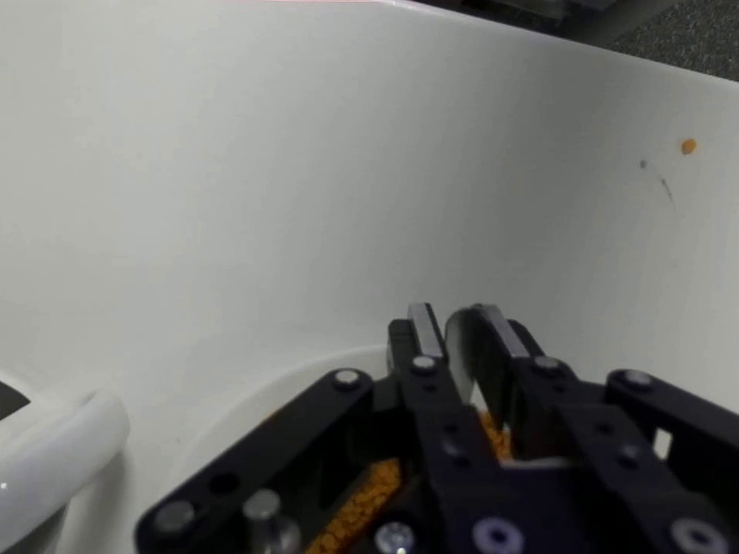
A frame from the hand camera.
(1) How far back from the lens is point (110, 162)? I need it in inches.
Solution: 7.2
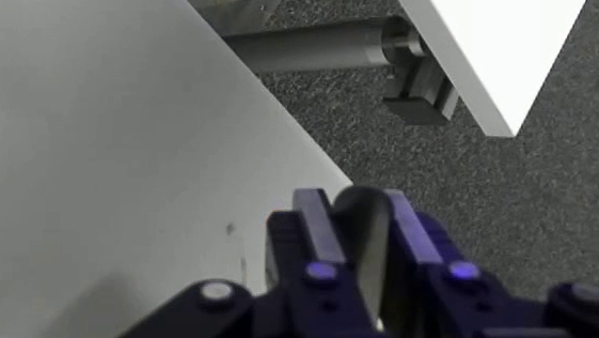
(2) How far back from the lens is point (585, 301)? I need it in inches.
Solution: 4.9
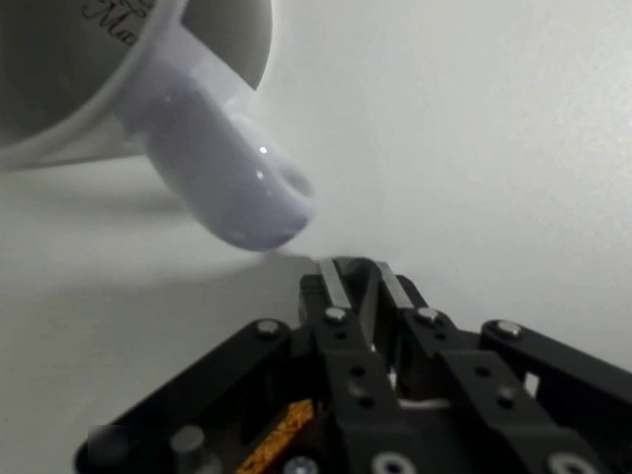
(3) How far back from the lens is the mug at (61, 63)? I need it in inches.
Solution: 5.9
